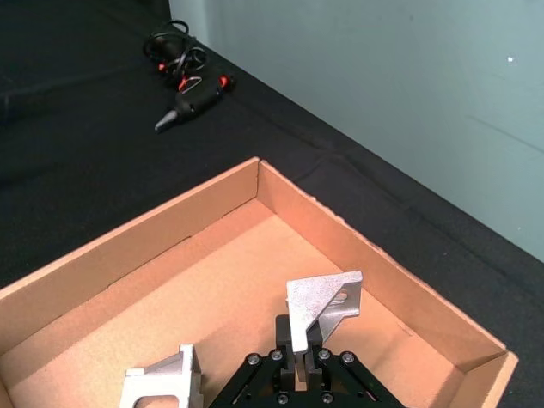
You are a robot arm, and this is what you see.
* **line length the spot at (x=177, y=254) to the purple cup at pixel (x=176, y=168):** no purple cup in view
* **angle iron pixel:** (x=320, y=304)
